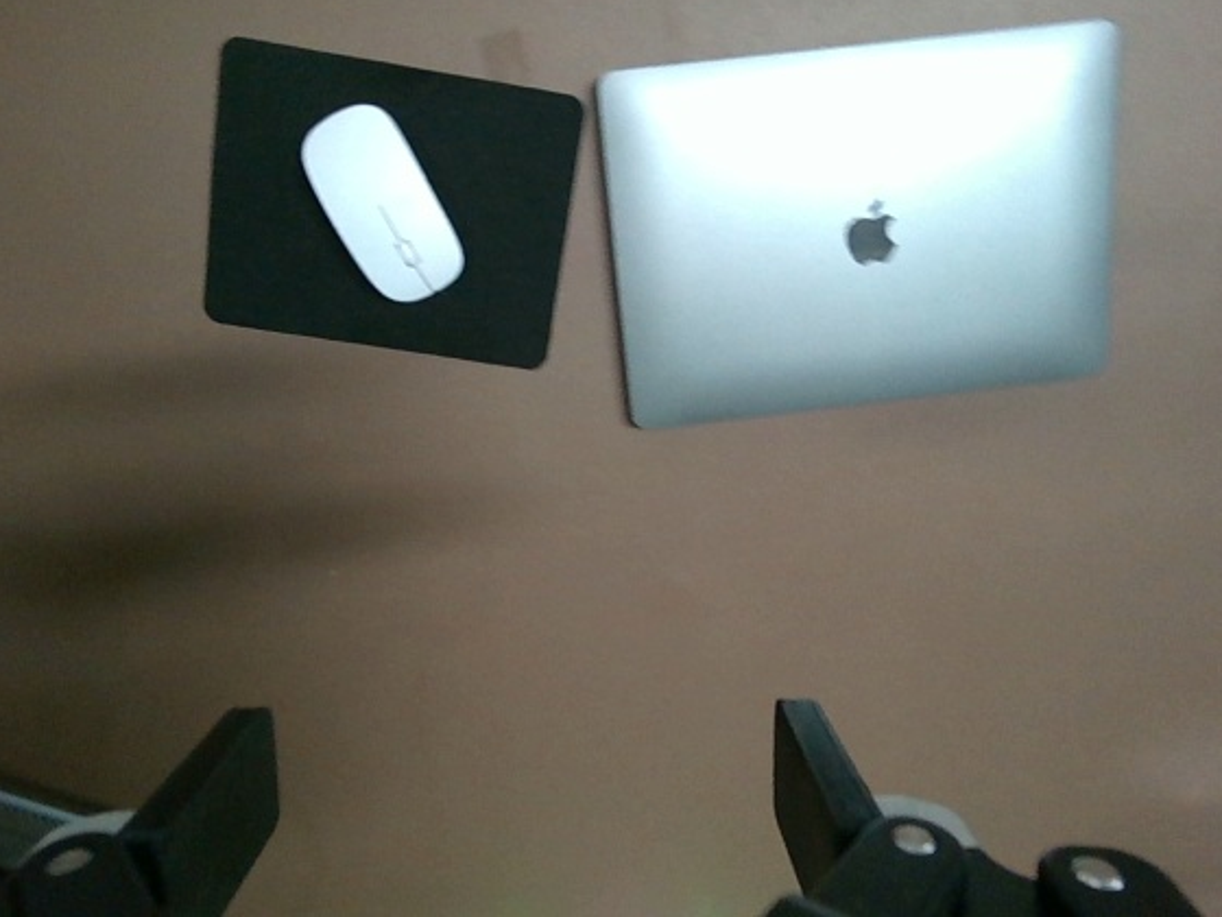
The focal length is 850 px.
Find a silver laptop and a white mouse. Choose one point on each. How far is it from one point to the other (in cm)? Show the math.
Silver laptop: at (849, 223), depth ≈ 50.0 cm
White mouse: at (365, 175), depth ≈ 47.0 cm
Difference in the image plane ≈ 28.0 cm
Depth difference = 50.0 − 47.0 = 3.0 cm
Straight-line distance = √(difference in the image plane² + depth difference²) = √(28.0² + 3.0²) = 28.2 cm
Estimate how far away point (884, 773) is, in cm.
60.6
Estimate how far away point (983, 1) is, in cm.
48.1
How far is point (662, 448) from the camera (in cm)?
53.8
